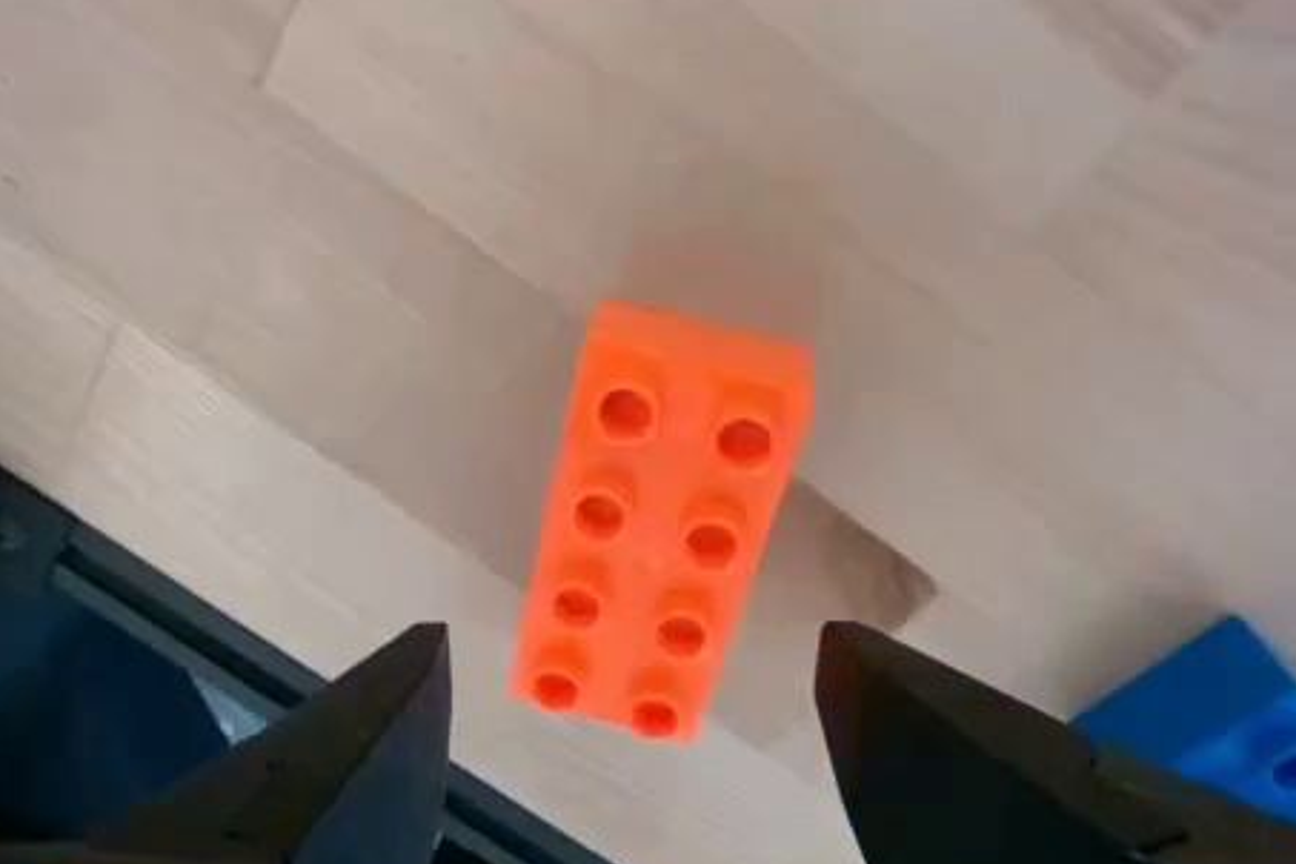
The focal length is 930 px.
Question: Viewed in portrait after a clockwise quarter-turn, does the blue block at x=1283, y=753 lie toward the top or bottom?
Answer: Bottom.

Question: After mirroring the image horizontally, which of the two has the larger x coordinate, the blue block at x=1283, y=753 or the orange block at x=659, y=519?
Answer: The orange block.

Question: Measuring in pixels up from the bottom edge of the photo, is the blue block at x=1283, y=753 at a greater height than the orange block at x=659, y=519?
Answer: No.

